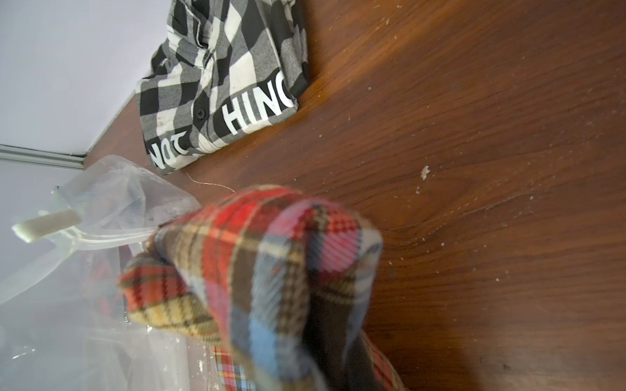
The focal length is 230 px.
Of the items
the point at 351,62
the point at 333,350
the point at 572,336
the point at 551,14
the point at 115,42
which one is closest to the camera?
the point at 333,350

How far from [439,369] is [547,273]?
98 mm

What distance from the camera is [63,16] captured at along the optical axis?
14.26 inches

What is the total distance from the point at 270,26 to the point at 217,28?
106 mm

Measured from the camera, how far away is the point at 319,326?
6.8cm

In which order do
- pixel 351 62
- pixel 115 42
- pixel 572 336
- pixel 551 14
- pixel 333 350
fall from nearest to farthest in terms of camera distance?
pixel 333 350
pixel 572 336
pixel 551 14
pixel 351 62
pixel 115 42

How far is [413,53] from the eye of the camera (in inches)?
8.79

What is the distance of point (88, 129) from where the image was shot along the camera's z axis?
57.9 centimetres

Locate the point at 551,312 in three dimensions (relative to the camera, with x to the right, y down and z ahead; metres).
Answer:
(0.155, 0.071, 0.150)

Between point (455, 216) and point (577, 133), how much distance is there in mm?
91

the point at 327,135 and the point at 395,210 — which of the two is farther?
the point at 327,135

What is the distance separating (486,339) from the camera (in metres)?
0.164

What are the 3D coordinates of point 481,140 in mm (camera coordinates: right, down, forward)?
(134, -41, 185)

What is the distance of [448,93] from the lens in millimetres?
203

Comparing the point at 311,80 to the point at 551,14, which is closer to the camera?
the point at 551,14

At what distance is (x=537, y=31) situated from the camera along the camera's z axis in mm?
177

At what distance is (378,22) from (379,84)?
65mm

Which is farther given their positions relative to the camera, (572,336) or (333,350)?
(572,336)

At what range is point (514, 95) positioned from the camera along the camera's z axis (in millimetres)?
179

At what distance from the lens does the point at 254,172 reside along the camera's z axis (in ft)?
1.012

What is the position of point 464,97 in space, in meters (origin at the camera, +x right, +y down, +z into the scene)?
(0.128, -0.077, 0.196)

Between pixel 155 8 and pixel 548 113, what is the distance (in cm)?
51.4

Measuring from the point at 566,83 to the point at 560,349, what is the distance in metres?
0.168
